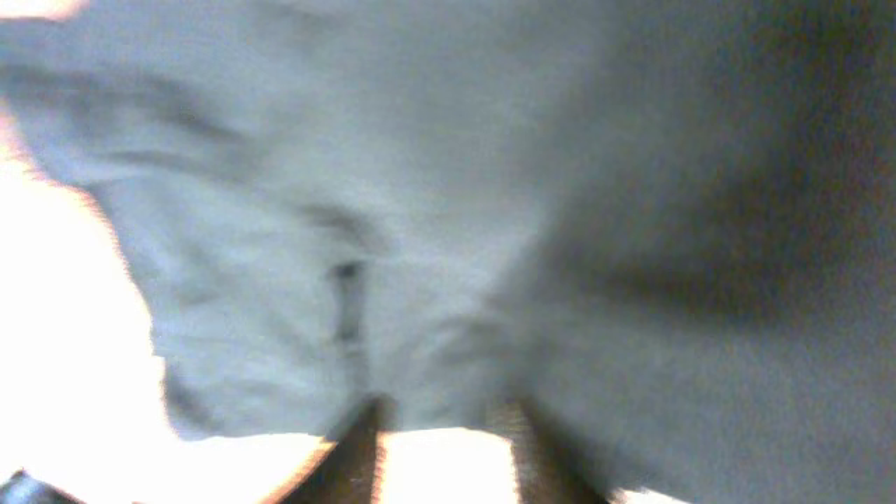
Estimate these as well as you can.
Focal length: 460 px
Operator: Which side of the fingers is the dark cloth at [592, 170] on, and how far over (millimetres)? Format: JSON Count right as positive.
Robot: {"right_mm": 43}
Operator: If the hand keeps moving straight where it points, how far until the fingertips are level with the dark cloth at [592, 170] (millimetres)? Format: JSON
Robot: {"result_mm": 57}
